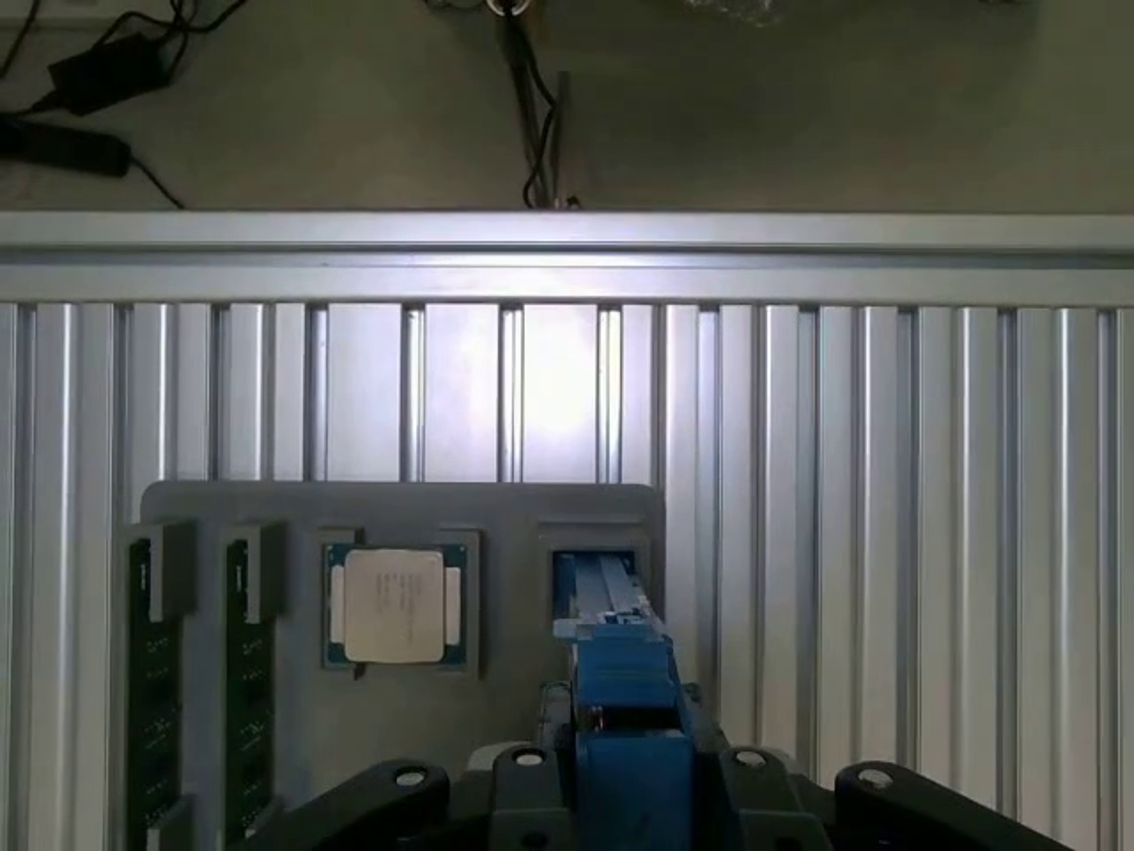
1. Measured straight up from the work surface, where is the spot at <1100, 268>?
approximately 0.0 inches
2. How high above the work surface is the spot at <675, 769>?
approximately 6.8 inches
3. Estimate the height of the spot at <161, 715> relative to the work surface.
approximately 0.7 inches
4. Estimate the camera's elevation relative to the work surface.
approximately 11.0 inches
